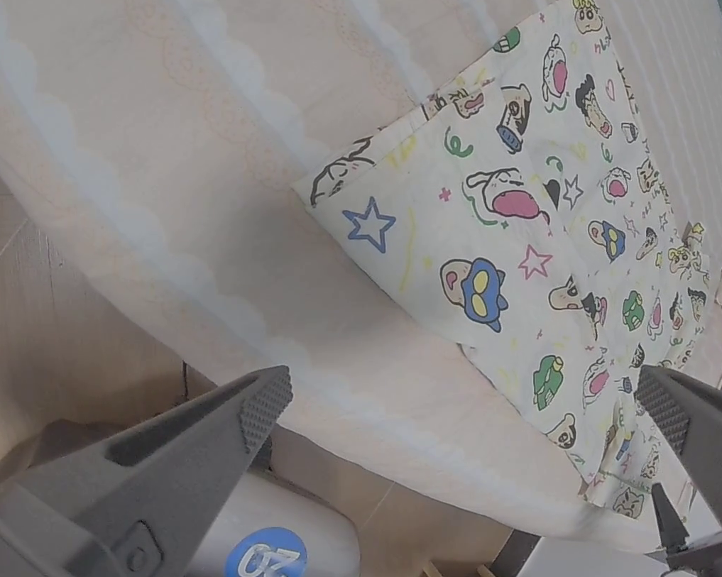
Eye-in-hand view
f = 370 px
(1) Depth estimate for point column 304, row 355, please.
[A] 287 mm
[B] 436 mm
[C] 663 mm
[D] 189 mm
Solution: [D]
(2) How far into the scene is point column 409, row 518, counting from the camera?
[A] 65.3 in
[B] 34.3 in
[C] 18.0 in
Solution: [B]
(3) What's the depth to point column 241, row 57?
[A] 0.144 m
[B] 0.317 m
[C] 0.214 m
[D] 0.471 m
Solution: [A]
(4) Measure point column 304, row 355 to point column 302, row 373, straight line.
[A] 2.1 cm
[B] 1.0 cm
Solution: [B]
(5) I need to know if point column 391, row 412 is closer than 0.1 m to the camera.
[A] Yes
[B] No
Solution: [B]
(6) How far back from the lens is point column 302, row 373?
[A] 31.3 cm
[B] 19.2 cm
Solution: [B]
